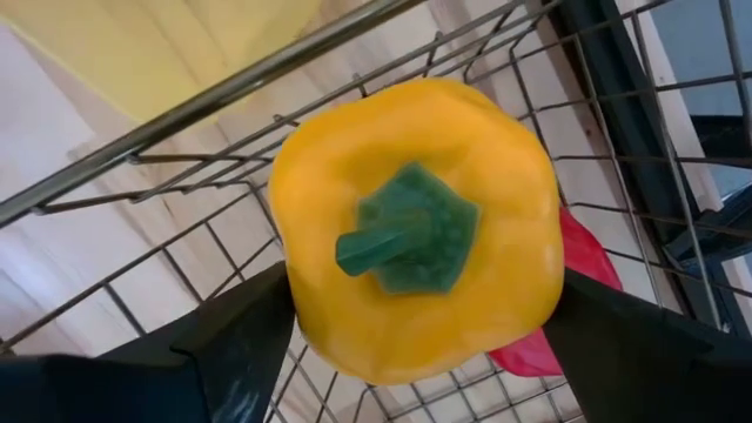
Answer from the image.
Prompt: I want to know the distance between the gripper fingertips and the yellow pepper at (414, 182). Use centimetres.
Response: 3.9 centimetres

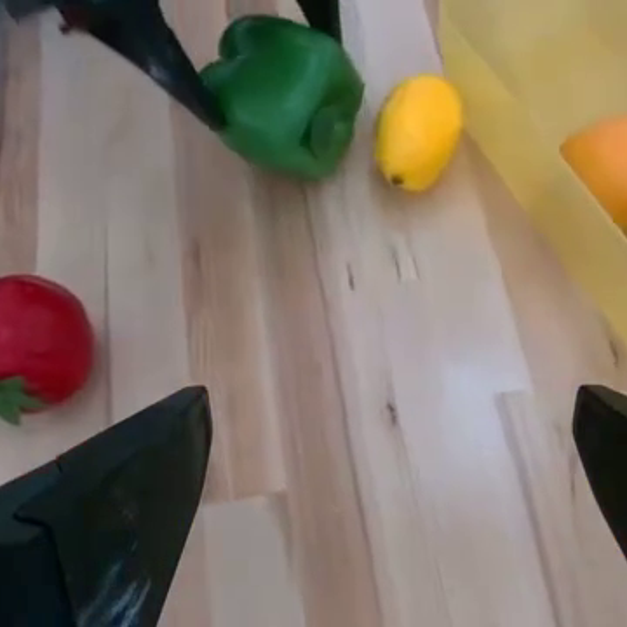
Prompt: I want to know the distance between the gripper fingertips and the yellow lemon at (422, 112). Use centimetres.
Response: 22.6 centimetres

